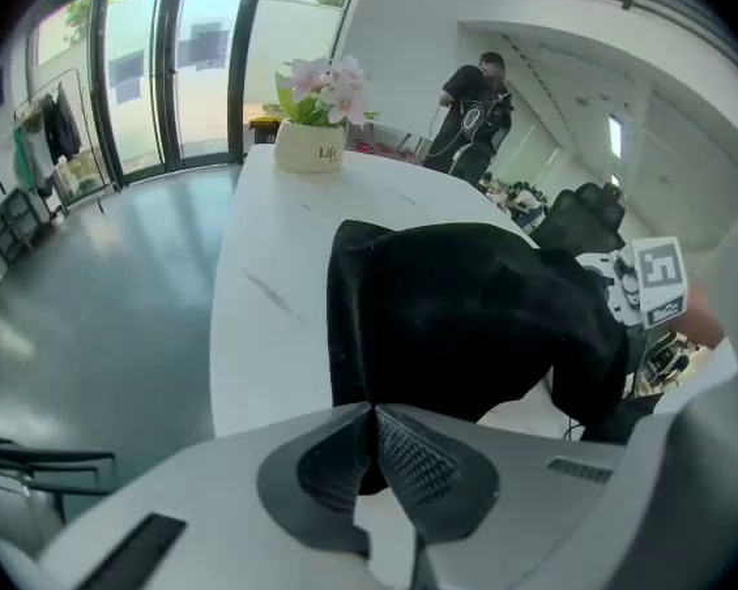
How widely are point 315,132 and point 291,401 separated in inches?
14.26

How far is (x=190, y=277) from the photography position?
0.943m

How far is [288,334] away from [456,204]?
1.504 feet

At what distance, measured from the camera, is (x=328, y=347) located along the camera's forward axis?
13.0 cm

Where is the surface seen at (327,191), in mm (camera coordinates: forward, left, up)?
(281, 63, 158)

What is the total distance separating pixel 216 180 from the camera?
165.6 cm

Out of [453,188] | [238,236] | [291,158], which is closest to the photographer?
[238,236]

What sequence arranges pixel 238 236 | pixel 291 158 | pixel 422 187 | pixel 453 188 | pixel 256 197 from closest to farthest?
1. pixel 238 236
2. pixel 256 197
3. pixel 291 158
4. pixel 422 187
5. pixel 453 188

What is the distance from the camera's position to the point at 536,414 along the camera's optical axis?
13.5 cm

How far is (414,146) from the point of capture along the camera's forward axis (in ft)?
6.970

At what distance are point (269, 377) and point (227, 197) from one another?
2.092 metres

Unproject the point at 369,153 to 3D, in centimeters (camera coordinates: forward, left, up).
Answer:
(178.2, 0.5, 143.8)

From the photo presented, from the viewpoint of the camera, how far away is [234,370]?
10.6 cm

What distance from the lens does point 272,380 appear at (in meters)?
0.109

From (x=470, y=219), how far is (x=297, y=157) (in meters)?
0.356

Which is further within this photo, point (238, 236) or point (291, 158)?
point (291, 158)

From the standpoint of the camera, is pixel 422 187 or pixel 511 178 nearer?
pixel 422 187

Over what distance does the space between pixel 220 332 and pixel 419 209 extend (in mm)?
336

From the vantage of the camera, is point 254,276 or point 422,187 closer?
point 254,276

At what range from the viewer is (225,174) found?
176.9 cm

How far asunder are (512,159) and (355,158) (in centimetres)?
501.7

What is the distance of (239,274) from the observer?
0.151 m

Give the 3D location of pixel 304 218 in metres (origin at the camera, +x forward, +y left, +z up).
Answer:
(0.223, 0.076, 0.091)
